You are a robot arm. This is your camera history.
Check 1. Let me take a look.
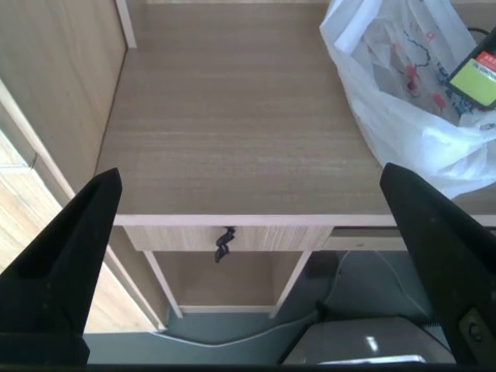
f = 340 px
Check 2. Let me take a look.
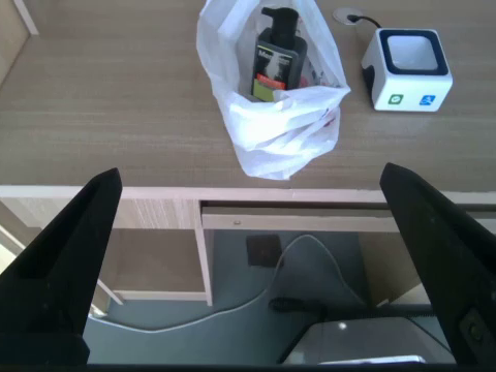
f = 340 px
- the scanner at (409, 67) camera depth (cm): 49
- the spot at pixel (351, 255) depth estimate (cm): 113
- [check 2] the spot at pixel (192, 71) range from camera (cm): 55
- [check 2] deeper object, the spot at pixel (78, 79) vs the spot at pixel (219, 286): spot at pixel (219, 286)
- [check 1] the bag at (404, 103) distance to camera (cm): 38
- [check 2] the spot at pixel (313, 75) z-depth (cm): 48
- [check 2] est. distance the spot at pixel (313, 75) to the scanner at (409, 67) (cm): 13
